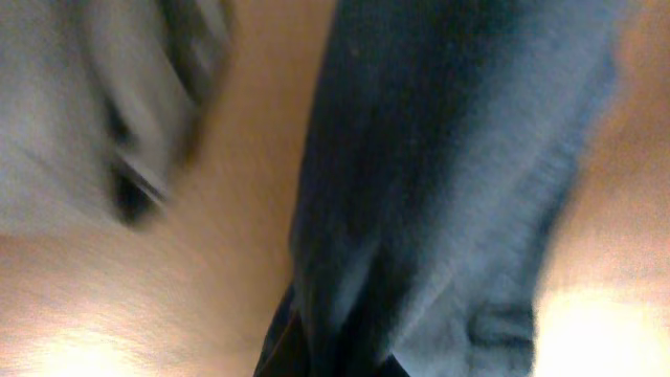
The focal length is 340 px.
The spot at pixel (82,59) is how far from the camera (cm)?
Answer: About 16.6 cm from the camera.
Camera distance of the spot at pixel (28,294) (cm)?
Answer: The depth is 19.1 cm.
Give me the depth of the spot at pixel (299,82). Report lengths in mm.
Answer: Estimated at 202 mm.
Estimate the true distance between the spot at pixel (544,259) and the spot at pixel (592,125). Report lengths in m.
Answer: Roughly 0.105 m.
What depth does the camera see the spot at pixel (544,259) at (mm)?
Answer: The spot at pixel (544,259) sits about 259 mm away.
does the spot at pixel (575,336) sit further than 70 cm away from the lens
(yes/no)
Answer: no
